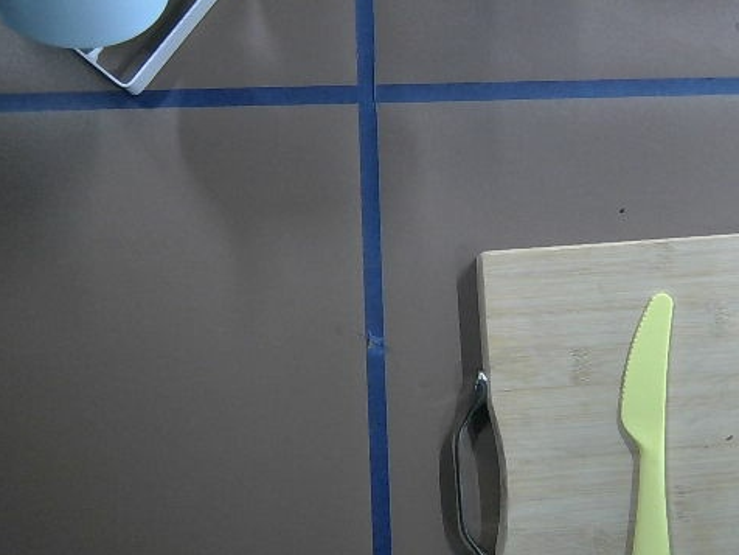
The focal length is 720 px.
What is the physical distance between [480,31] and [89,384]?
0.278m

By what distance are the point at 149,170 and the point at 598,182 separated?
0.781ft

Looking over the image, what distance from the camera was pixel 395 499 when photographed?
14.70 inches

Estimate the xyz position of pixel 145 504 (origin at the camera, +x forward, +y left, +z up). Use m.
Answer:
(0.375, 0.115, -0.117)

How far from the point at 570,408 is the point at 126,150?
268mm

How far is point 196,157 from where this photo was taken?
391mm

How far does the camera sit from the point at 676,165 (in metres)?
0.385

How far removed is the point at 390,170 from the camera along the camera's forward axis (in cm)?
38.9

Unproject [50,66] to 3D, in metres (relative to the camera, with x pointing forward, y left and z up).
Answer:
(0.396, 0.166, 0.110)

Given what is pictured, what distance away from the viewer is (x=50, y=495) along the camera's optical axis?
0.376 m

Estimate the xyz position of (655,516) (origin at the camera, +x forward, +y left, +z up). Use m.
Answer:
(0.356, -0.147, -0.123)

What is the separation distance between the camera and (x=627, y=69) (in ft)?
1.282

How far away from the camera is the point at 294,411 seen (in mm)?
378

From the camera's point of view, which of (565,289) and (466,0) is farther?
(466,0)

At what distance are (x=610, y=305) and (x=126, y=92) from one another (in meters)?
0.277

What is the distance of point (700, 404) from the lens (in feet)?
1.190

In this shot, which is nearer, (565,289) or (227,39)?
(565,289)

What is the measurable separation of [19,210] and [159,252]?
7.5 cm

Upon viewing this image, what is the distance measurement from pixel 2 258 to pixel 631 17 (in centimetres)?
35.7

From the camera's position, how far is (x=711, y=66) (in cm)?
39.0
